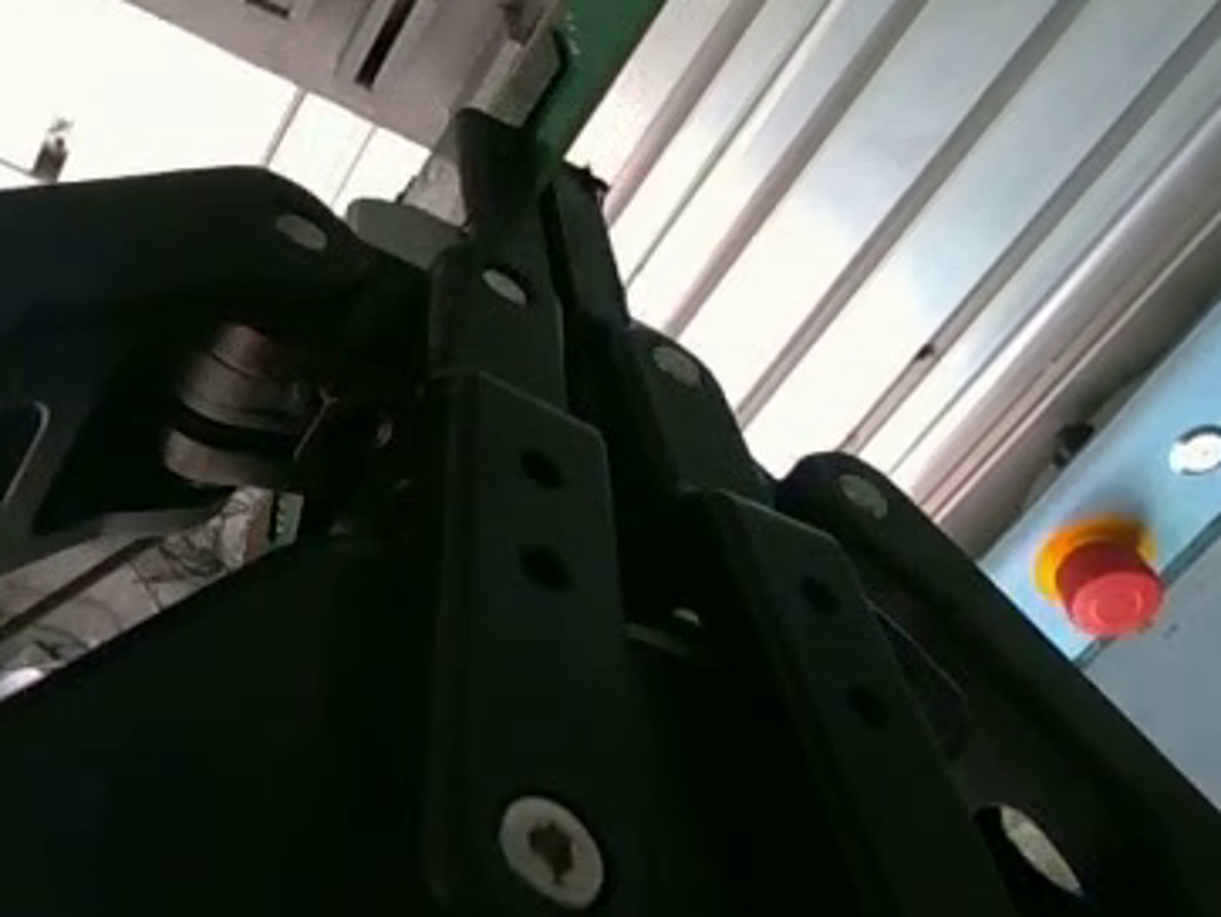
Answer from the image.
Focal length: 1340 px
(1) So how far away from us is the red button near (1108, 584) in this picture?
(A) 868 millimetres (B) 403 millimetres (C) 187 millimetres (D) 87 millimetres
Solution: B
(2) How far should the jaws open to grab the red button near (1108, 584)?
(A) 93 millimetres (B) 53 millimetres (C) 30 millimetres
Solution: C
